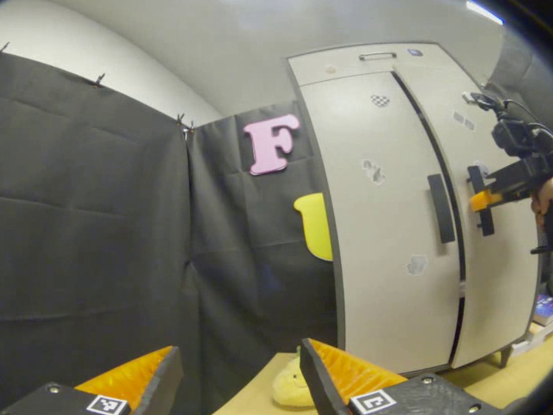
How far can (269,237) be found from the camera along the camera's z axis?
45.50 inches

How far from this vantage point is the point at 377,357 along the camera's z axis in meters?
0.421

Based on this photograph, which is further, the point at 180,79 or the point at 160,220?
the point at 180,79

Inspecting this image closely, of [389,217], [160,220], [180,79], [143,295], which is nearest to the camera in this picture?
[389,217]

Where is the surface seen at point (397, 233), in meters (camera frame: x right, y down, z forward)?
(0.257, 0.056, 0.473)

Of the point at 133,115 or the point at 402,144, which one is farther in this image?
the point at 133,115

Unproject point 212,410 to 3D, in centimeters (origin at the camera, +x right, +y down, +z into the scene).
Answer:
(-30.3, 132.1, 91.5)

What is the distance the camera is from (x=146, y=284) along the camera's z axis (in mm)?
839

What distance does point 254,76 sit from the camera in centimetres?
238.3

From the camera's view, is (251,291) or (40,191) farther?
(251,291)

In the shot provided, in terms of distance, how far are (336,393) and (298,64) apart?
2.681 feet

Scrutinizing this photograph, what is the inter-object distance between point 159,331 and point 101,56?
2035 millimetres

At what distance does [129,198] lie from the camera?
2.853ft

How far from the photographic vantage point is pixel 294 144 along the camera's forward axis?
4.006ft

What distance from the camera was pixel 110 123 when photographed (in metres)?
0.825

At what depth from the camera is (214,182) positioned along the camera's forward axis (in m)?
1.262

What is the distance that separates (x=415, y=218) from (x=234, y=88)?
8.992 ft

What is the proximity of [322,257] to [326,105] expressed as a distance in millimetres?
714

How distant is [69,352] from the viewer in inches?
16.56

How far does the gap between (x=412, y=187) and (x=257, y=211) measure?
0.817 m

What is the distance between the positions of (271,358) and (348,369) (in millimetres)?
1211

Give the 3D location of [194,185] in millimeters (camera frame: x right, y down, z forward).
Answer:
(-434, -138, 1264)

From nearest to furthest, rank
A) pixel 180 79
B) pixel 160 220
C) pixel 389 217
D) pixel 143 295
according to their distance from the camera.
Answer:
pixel 389 217
pixel 143 295
pixel 160 220
pixel 180 79
